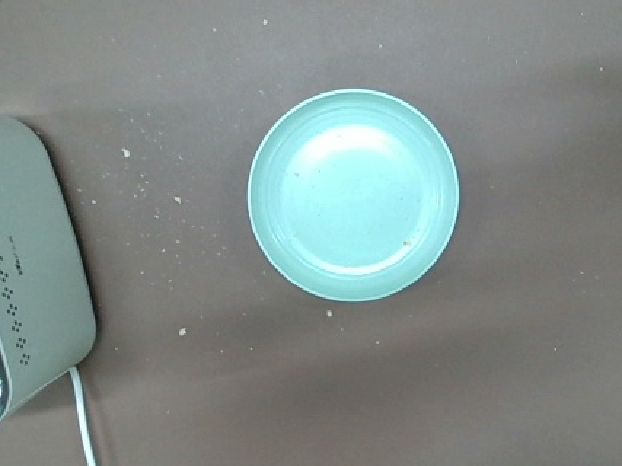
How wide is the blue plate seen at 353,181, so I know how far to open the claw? 0.20 metres
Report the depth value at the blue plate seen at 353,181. 0.55 metres
